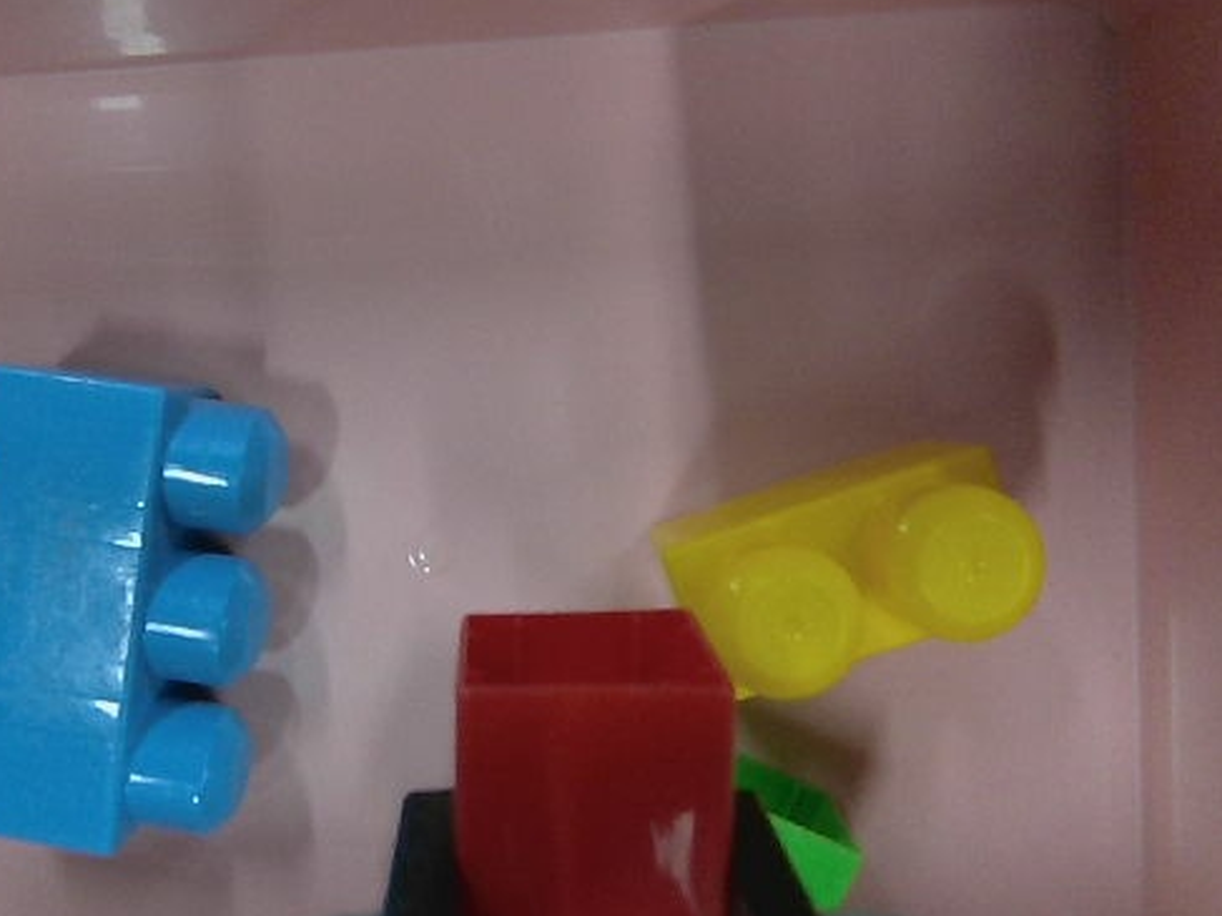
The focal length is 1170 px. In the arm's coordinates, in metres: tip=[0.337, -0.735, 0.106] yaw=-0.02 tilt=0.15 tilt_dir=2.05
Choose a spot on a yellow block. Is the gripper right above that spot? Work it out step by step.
Yellow block: at (816, 573)
Going straight down, the gripper lands at: (580, 861)
Offset right in the image ≈ 0.040 m
Offset up in the image ≈ 0.035 m
Image right, in the arm's axes = (cos(yaw), sin(yaw)) = (cos(-0.02), sin(-0.02)) = (1.000, -0.020)
Image up, in the arm's axes = (-sin(yaw), cos(yaw)) = (0.020, 1.000)
Move = offset right × image right + offset up × image up = 0.040 × (1.000, -0.020) + 0.035 × (0.020, 1.000) = (0.041, 0.034) m
Goal = tip + move = (0.337, -0.735) + (0.041, 0.034) = (0.378, -0.701) m
Distance to move = √(0.041² + 0.034²) = 0.053 m
Lined up (within 0.02 m)? 0.053 ≥ 0.02, so no
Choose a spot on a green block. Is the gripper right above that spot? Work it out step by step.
Green block: at (816, 836)
Going straight down, the gripper lands at: (580, 861)
Offset right in the image ≈ 0.044 m
Offset up in the image ≈ -0.019 m (measured in the arm's xy plane; from this camera angle, the point appears above the landing spot)
Image right, in the arm's axes = (cos(yaw), sin(yaw)) = (cos(-0.02), sin(-0.02)) = (1.000, -0.020)
Image up, in the arm's axes = (-sin(yaw), cos(yaw)) = (0.020, 1.000)
Move = offset right × image right + offset up × image up = 0.044 × (1.000, -0.020) + (-0.019) × (0.020, 1.000) = (0.044, -0.020) m
Goal = tip + move = (0.337, -0.735) + (0.044, -0.020) = (0.381, -0.755) m
Distance to move = √(0.044² + (-0.020)²) = 0.048 m
Lined up (within 0.02 m)? 0.048 ≥ 0.02, so no
